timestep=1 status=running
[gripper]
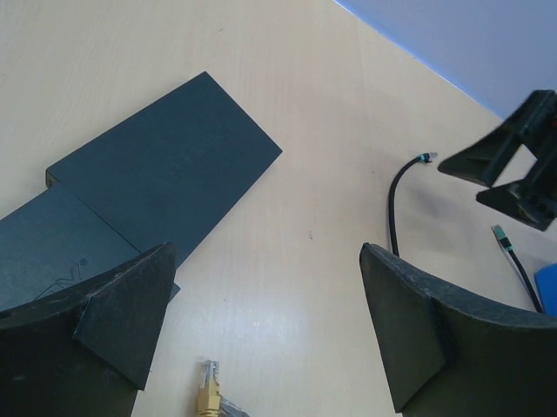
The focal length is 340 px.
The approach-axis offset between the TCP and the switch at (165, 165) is 10 centimetres.
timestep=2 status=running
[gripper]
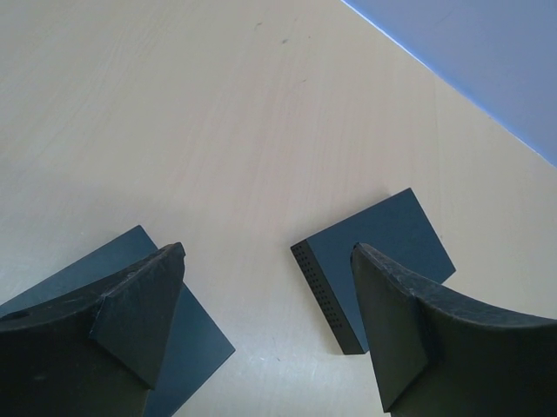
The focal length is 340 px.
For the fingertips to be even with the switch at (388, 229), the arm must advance 11 centimetres.
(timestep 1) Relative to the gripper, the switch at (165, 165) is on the left.
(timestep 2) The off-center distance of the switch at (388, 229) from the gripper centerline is 11 centimetres right.
